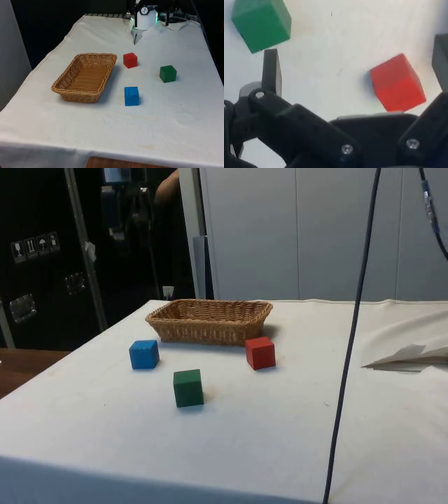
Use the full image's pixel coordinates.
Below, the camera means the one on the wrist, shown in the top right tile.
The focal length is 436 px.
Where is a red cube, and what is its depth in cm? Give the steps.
Position in the image: (397, 82)
Edges: (376, 96), (417, 75)
Apparent size = √((417 − 376)² + (96 − 75)²) = 46 px
Actual size ≈ 5.8 cm
Distance = focal length × actual size / apparent size = 436 × 5.8 / 46 = 55.0 cm
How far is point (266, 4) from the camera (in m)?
0.467
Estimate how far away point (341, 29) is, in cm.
54.0
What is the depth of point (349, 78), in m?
0.586
